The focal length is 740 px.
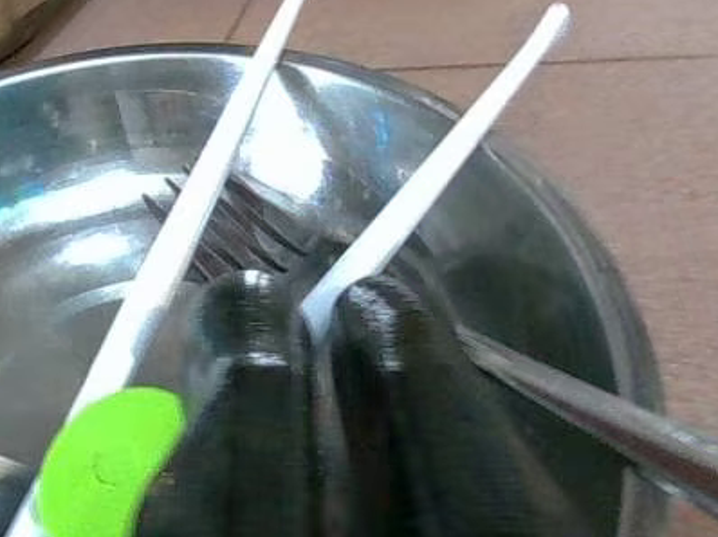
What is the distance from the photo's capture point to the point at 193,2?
0.929 feet

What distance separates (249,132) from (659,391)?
0.108m

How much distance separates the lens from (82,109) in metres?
0.173

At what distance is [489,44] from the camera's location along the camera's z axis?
0.238m

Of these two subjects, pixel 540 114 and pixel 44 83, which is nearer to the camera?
pixel 44 83

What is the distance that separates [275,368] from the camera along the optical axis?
77 mm

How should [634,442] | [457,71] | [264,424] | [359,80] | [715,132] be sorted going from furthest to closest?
[457,71]
[715,132]
[359,80]
[634,442]
[264,424]

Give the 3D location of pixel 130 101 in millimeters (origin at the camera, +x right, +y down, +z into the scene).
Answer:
(-56, -41, 174)

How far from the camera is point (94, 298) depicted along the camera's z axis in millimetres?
168

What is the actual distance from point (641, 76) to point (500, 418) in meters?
0.175

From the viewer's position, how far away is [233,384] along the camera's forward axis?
0.074 meters

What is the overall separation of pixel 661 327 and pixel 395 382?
3.67 inches

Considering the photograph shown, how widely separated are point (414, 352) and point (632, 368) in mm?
43

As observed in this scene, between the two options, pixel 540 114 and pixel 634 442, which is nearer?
pixel 634 442

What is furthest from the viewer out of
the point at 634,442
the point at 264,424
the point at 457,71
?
the point at 457,71

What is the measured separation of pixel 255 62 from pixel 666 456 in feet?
0.398

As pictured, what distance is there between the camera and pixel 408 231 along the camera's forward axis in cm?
13.1

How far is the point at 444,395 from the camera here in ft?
0.232

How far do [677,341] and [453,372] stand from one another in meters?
0.087

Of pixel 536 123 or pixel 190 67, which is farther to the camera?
pixel 536 123

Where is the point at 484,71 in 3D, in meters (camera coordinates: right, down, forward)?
(0.037, -0.060, 0.225)

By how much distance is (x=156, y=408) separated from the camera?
0.095m

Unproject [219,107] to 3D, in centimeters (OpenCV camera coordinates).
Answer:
(-3.4, -3.9, 17.3)
